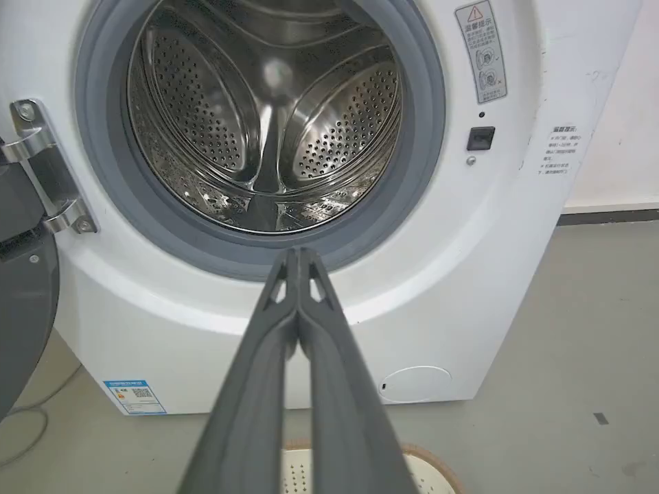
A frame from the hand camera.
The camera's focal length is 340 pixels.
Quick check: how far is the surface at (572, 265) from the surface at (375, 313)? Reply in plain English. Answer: The actual distance between the surface at (572, 265) and the surface at (375, 313) is close to 28.9 inches.
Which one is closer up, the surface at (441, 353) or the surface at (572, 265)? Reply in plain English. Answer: Comparing the surface at (441, 353) and the surface at (572, 265), the smaller distance from the camera belongs to the surface at (441, 353).
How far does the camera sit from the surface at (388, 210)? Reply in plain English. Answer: As far as I can tell, the surface at (388, 210) is 14.5 inches from the camera.
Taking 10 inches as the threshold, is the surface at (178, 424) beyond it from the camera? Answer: yes
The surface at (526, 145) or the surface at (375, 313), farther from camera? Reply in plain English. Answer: Between the surface at (526, 145) and the surface at (375, 313), the more distant from the lens is the surface at (375, 313).
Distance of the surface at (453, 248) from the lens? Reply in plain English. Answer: Measured from the camera, the surface at (453, 248) is 15.6 inches away.
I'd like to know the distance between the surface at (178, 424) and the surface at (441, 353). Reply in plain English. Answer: The distance separating the surface at (178, 424) and the surface at (441, 353) is roughly 18.5 inches.
